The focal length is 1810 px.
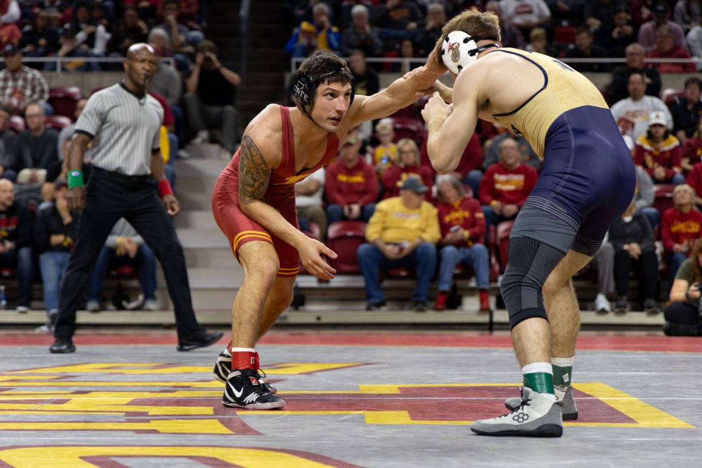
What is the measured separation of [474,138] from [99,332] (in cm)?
469

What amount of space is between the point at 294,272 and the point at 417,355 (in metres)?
3.16

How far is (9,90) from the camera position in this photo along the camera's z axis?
2039 centimetres

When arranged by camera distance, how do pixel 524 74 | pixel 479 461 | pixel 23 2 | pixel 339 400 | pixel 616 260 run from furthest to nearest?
pixel 23 2 → pixel 616 260 → pixel 339 400 → pixel 524 74 → pixel 479 461

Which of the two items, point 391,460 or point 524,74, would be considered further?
point 524,74

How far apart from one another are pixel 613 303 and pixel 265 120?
970cm

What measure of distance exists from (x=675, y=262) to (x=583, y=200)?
1058cm

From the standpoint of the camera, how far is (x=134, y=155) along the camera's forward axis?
36.4 ft

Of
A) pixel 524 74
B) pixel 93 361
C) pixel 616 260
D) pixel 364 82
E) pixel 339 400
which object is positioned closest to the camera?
pixel 524 74

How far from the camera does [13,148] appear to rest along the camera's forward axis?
18.4m

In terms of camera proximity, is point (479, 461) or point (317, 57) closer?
point (479, 461)

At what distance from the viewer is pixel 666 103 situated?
20.5 meters

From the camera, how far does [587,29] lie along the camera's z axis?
22312 millimetres

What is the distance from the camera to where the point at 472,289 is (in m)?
16.3

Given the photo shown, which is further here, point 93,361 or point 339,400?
point 93,361

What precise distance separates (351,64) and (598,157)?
14.0m

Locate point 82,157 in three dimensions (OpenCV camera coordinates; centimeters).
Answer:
(-166, -47, 1114)

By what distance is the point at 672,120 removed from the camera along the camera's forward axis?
19.7 m

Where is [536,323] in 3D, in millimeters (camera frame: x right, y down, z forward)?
(586, 281, 5695)

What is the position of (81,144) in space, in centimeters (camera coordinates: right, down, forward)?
(-165, -55, 1106)

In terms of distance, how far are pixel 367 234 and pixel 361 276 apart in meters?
0.74

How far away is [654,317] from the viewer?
15.5 meters

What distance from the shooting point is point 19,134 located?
1855 cm
